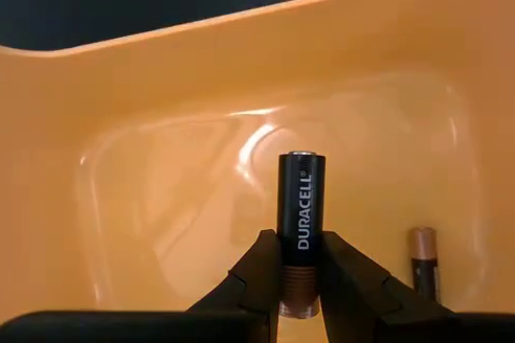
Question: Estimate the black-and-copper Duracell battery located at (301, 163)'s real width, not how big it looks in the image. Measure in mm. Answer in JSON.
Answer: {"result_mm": 13}

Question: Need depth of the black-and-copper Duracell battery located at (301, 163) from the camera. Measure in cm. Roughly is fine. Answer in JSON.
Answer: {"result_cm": 10}

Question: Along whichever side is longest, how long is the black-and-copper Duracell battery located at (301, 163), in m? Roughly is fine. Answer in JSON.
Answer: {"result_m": 0.05}

